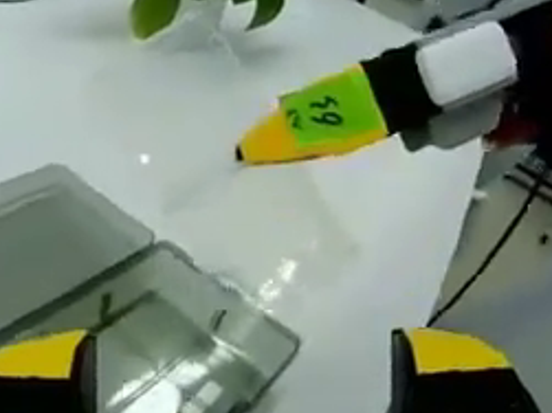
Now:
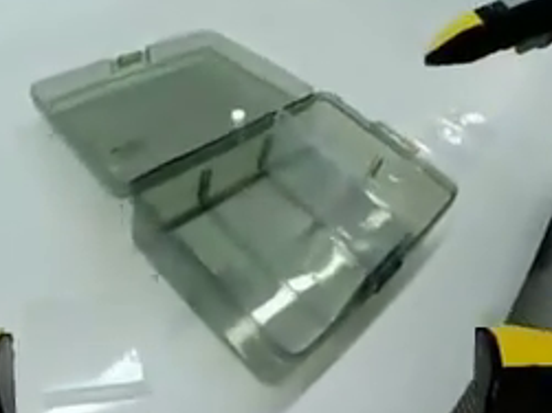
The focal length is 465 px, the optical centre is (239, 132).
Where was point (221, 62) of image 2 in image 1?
[67, 202]
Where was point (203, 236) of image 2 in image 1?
hidden
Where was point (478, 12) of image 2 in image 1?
moved
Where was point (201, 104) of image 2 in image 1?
[44, 253]
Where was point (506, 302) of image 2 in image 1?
out of view
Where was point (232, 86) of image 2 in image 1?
[76, 231]
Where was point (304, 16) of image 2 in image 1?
[166, 133]
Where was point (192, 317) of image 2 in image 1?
out of view
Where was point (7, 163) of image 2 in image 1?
out of view
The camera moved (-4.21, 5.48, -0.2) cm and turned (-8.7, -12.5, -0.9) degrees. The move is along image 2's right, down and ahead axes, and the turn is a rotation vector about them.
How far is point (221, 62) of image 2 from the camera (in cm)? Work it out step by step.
Match in image 1: (67, 202)
Lens distortion: too large to triangulate
Estimated depth ≈ 36.3 cm
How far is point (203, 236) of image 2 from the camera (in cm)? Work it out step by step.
Match in image 1: hidden, so can't triangulate
Estimated depth ≈ 26.4 cm
